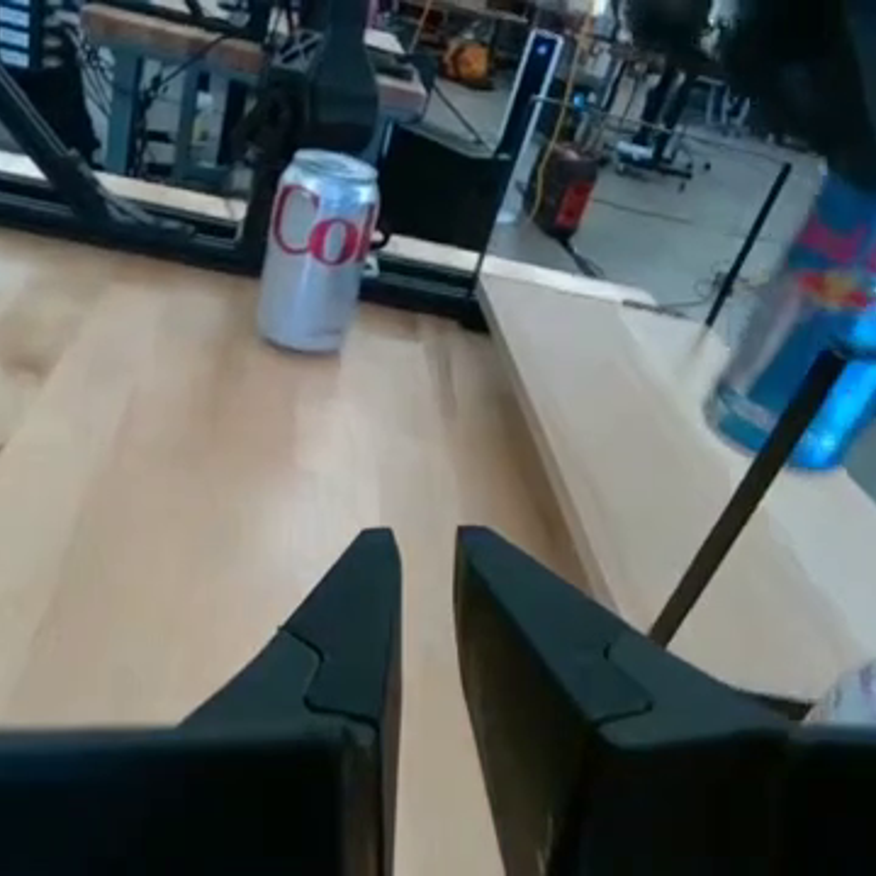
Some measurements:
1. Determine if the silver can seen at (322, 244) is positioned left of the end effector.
yes
